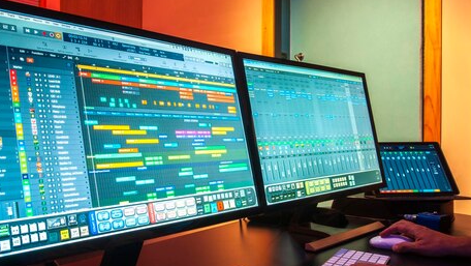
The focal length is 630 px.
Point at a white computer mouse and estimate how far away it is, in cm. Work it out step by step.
Location: (388, 241)
Edges: (369, 242), (412, 239)
Apparent size = √((412 - 369)² + (242 - 239)²) = 43 px
Real size ≈ 9.9 cm
Depth = focal length · real size / apparent size = 630 · 9.9 / 43 = 145.0 cm
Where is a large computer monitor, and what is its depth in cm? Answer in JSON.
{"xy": [84, 134], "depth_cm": 99.0}
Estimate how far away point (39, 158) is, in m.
0.934
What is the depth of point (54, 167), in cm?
94.9
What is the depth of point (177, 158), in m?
1.119
